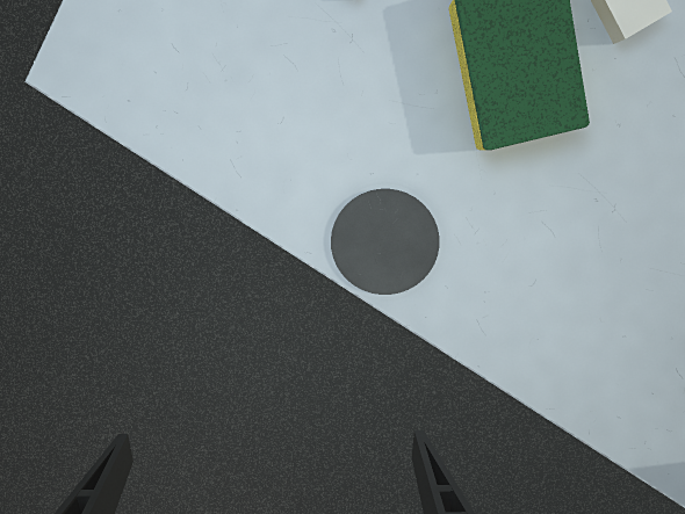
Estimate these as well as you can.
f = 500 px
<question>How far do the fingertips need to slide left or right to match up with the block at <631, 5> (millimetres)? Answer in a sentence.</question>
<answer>Seen from the wrist camera, the block at <631, 5> is offset from the fingertips by 228 mm right.</answer>
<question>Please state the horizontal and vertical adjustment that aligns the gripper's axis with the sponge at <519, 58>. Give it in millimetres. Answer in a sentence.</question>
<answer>Before approaching the sponge at <519, 58>, the arm must first move 152 mm right and 74 mm up.</answer>
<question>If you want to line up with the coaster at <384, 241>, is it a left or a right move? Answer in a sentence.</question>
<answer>To bring the tool in line with the coaster at <384, 241>, nudge it right.</answer>
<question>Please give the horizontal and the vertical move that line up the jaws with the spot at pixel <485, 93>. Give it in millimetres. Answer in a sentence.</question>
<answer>Lining the jaws up with the spot at pixel <485, 93> requires a translation of 132 mm right and 52 mm up.</answer>
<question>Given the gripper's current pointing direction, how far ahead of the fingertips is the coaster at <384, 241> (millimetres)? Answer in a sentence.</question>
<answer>In the pointing direction, the distance still to close between the jaws and the coaster at <384, 241> is 269 mm.</answer>
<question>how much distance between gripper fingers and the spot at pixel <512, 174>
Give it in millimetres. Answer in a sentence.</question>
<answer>From the fingertips, the distance to the spot at pixel <512, 174> comes to 320 mm.</answer>
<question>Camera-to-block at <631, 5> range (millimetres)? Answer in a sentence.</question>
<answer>The camera sees the block at <631, 5> at a depth of 339 mm.</answer>
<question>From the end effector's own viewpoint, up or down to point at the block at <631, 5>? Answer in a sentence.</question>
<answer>Aiming the end effector at the block at <631, 5> requires, in the camera image, a move up.</answer>
